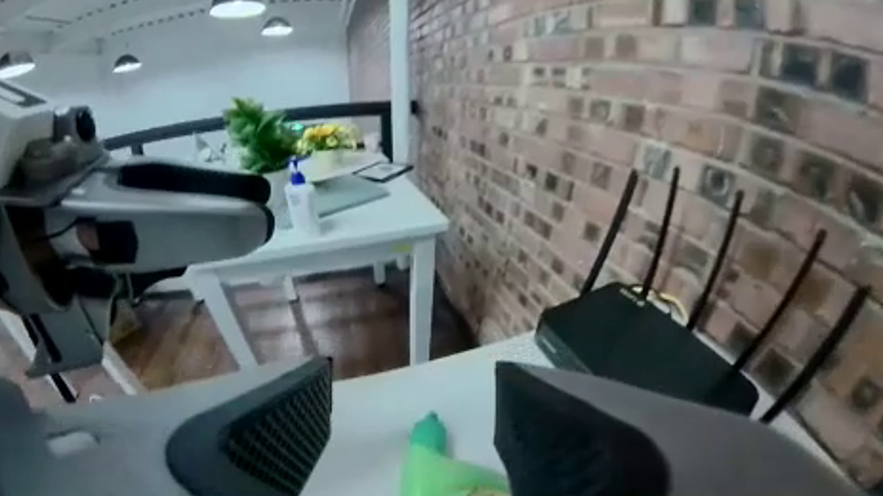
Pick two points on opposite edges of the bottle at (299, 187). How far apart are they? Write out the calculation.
True size ≈ 14.9 cm
Edge pixels: (296, 162), (306, 234)
Size in pixels = √((306 - 296)² + (234 - 162)²) = 73 px
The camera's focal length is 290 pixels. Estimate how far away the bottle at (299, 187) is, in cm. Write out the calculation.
Distance from the camera = focal length × true size / size in pixels = 290 × 14.9 / 73 = 59.2 cm
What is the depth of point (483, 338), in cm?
108.6
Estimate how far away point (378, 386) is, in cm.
29.1
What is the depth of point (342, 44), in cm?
466.9
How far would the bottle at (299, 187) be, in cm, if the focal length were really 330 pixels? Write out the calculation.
Distance from the camera = focal length × true size / size in pixels = 330 × 14.9 / 73 = 67.4 cm
